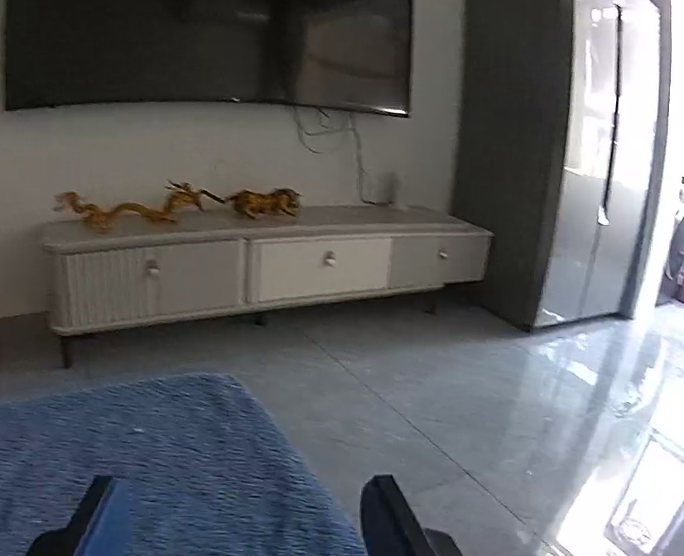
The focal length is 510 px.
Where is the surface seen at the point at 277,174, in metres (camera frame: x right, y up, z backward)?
(-0.235, 0.397, -1.916)

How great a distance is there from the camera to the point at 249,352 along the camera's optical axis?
164.5 centimetres

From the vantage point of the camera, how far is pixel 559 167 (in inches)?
75.40

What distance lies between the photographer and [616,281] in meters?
2.434

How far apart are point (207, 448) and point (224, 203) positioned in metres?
1.431

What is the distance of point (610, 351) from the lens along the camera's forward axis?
209.8 cm

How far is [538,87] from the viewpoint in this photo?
1.931m

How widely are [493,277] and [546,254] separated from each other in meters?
0.318

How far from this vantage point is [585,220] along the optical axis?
209.6 centimetres

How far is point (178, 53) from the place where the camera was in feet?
5.021

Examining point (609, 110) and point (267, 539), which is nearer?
point (267, 539)

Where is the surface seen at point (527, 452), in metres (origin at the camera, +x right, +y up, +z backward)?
(0.534, -0.459, -1.289)

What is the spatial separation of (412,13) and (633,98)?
44.59 inches

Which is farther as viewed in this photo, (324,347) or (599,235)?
(599,235)

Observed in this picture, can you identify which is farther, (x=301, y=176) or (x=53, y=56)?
(x=301, y=176)

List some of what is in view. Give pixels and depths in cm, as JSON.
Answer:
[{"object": "white TV cabinet", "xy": [259, 269], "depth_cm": 167.8}, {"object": "blue towel-covered table", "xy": [185, 457], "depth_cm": 43.4}]

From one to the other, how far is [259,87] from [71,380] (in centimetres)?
118.6

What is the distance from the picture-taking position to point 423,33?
209.5 cm
